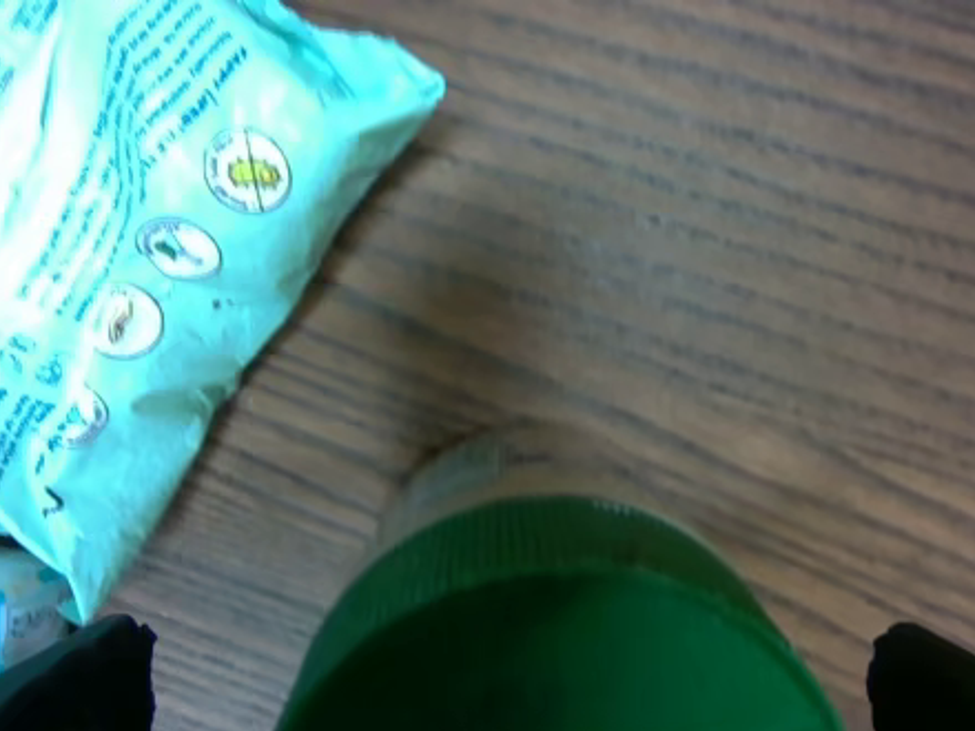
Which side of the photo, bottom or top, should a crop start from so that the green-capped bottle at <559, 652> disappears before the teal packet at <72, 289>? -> Bottom.
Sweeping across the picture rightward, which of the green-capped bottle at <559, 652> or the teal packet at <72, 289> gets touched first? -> The teal packet.
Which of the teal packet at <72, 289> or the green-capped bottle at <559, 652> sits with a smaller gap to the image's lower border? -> The green-capped bottle.
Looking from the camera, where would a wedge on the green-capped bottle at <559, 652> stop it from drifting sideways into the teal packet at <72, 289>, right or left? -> Left.
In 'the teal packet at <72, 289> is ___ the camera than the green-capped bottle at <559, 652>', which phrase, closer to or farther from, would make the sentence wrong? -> Closer to.
